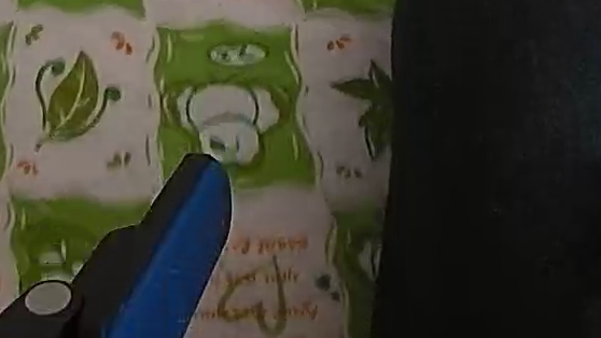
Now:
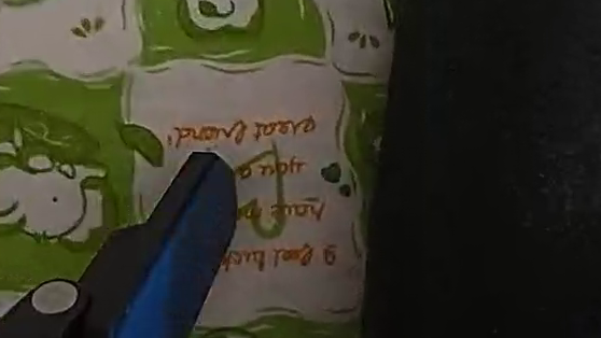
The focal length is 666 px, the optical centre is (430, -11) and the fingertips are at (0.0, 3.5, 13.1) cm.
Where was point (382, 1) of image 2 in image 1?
[365, 138]
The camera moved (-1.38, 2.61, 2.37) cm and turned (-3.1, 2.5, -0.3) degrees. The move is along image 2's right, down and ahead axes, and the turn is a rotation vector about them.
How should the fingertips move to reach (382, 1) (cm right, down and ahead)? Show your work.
Same point in image 1: (365, 138)
Lens distortion: small
Corrected for the turn = (365, 138) rotated by (3.1, -2.5, 0.3) degrees = (336, 101)
Disparity in y = 101 - 1 = 100 px
Pixels from centre = 101 - (-11) = 112 px
Depth = (focal length · move down - pixels from centre · move ahead) / disparity = (666 · 2.61 - 112 · 2.37) / 100 = (1738.26 - 265.44) / 100 = 1472.82 / 100 = 14.7 cm
Right of the camera = (x - centre x) · depth / focal length = (382 - 430) · 14.7 / 666 = -1.1 cm
Down from the camera = (y - centre y) · depth / focal length = (1 - (-11)) · 14.7 / 666 = 0.3 cm
From the fingertips = (right, down, depth) - fingertips = (-1.1, 0.3, 14.7) - (0.0, 3.5, 13.1) = (-1.1, -3.2, 1.6) cm
Between the fingers? no
